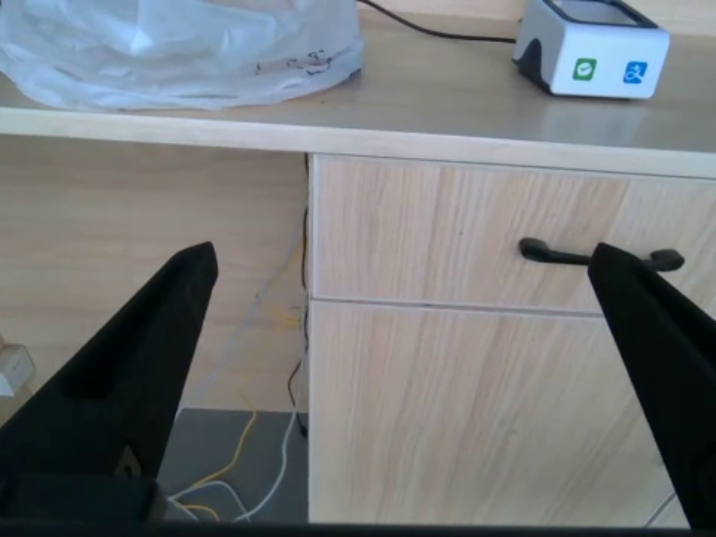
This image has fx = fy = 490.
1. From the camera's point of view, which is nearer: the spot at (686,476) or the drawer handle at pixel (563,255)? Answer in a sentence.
Measured from the camera, the closer of the spot at (686,476) and the drawer handle at pixel (563,255) is the spot at (686,476).
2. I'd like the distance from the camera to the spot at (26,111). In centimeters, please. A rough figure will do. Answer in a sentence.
The distance from the camera to the spot at (26,111) is 32 cm.
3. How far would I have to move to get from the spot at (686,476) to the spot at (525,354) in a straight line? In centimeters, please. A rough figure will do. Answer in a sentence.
Measured in 3D, the distance from the spot at (686,476) to the spot at (525,354) is 38 cm.
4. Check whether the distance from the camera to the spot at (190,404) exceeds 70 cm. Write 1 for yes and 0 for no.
1
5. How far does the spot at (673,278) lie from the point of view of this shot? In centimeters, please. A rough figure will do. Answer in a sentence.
The distance from the camera to the spot at (673,278) is 38 cm.
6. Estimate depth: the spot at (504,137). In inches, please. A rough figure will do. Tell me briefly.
The spot at (504,137) sits 12 in from the camera.
